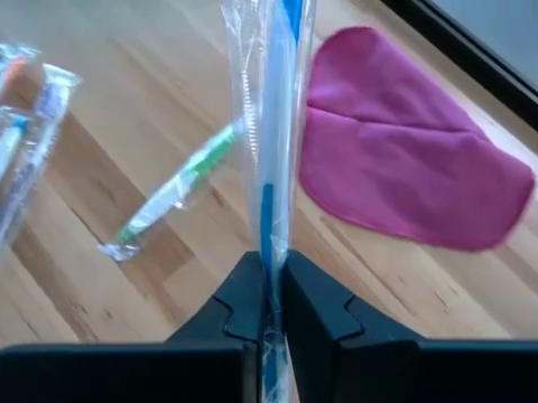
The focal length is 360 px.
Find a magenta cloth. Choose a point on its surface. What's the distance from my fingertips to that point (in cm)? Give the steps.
Where the fingertips would meet: pixel (277, 262), depth ≈ 10.9 cm
Magenta cloth: pixel (407, 172), depth ≈ 29.4 cm
Forward = object depth - fingertip depth = 29.4 - 10.9 = 18.5 cm
Right of the fingertips ≈ 12.4 cm
Down from the fingertips ≈ -4.1 cm
Distance = √(forward² + right² + down²) = √(18.5² + 12.4² + (-4.1)²) = 22.6 cm
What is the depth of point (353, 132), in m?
0.31
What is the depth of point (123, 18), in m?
0.32
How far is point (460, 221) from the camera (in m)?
0.29
